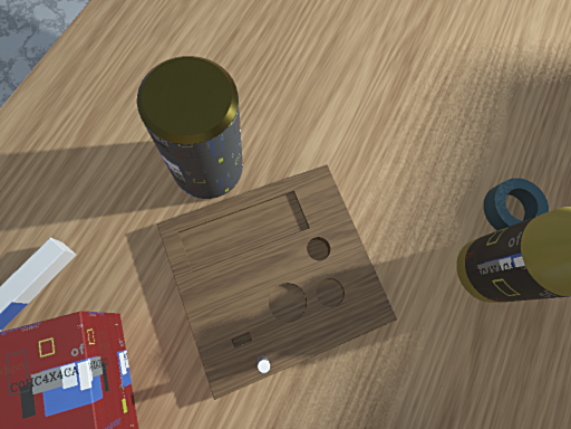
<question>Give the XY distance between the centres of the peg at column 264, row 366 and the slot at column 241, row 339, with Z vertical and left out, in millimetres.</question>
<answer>23 millimeters</answer>
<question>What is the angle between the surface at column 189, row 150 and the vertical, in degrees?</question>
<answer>0°</answer>
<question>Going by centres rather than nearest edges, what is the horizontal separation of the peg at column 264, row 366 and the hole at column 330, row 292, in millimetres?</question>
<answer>78 millimeters</answer>
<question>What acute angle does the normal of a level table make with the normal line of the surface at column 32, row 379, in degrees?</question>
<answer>0°</answer>
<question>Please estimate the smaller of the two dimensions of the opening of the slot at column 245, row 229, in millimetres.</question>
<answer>38 millimeters</answer>
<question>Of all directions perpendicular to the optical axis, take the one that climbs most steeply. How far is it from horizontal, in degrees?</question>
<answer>16°</answer>
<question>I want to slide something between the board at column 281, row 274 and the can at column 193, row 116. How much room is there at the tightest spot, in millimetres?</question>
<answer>8 millimeters</answer>
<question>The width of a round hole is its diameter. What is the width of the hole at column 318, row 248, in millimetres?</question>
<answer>21 millimeters</answer>
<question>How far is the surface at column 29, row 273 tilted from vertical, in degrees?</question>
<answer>90°</answer>
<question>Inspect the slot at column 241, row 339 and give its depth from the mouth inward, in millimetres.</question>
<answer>9 millimeters</answer>
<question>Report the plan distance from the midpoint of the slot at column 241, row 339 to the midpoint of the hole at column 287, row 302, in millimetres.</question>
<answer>48 millimeters</answer>
